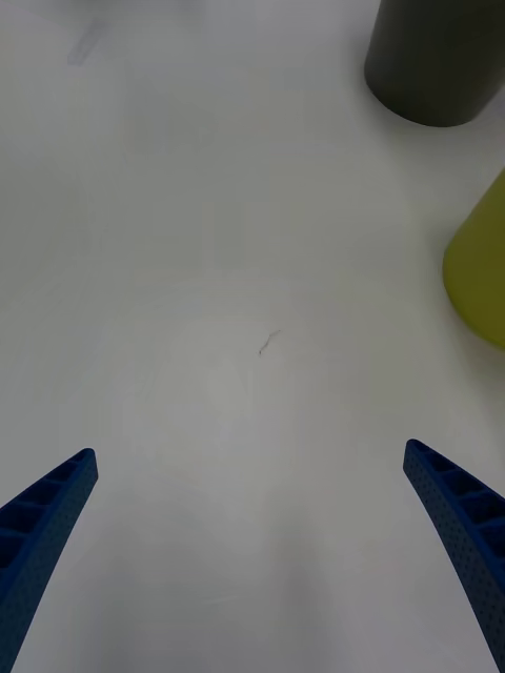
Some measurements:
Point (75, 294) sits 32.6 centimeters from the camera.
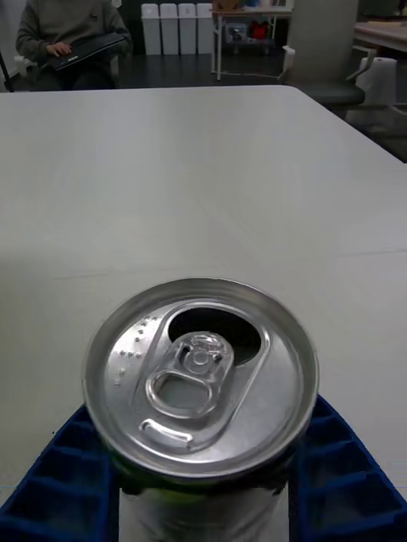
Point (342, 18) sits 219.2 centimeters from the camera.
